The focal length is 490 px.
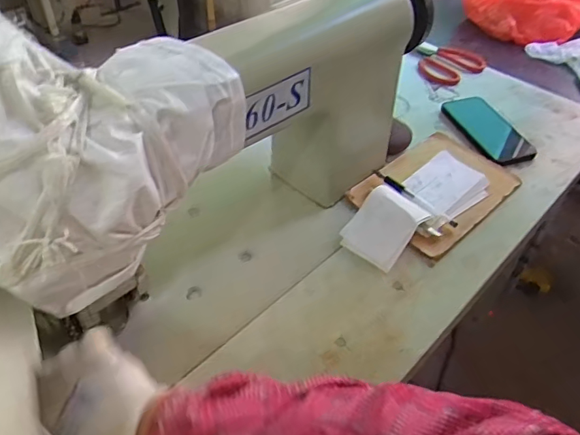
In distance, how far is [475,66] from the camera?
35.67 inches

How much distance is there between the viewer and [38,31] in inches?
97.92

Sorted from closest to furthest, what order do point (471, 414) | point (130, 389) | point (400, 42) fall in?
point (471, 414) → point (130, 389) → point (400, 42)

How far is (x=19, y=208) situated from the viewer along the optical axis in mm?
327

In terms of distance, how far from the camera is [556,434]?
0.906ft

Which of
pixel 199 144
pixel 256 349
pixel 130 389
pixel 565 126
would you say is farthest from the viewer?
pixel 565 126

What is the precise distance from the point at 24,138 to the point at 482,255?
0.51 meters

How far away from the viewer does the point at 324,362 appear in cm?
49.4

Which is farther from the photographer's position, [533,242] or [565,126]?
[533,242]

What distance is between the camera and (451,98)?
825 mm

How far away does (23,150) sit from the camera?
0.31 m

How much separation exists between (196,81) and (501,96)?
0.62 meters

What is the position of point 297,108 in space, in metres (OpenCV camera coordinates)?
(0.008, -0.107, 0.483)

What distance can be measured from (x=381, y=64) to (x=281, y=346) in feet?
1.16

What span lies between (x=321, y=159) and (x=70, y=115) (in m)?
0.31

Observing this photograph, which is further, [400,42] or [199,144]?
[400,42]

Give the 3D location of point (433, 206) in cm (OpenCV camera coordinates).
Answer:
(18.4, -1.5, 62.7)

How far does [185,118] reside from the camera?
0.39 meters

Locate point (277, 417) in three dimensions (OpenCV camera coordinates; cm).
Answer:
(-0.8, 12.9, 32.1)

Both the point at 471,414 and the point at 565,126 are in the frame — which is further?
the point at 565,126

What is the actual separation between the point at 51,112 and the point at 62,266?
0.12m

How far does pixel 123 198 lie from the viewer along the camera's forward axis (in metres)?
0.36

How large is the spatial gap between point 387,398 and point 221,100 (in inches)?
10.15
